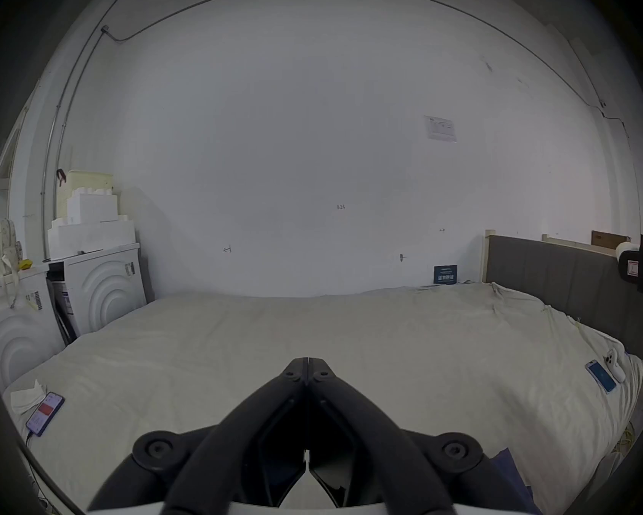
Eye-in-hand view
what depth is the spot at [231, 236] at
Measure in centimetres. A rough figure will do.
About 114 cm.
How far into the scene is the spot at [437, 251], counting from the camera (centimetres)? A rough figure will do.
About 118 cm.
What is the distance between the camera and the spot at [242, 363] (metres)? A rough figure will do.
About 0.52 m.
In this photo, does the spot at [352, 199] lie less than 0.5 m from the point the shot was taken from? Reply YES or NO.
NO.
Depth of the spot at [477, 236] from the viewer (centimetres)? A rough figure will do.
About 118 cm.
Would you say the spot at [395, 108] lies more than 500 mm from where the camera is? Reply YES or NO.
YES.
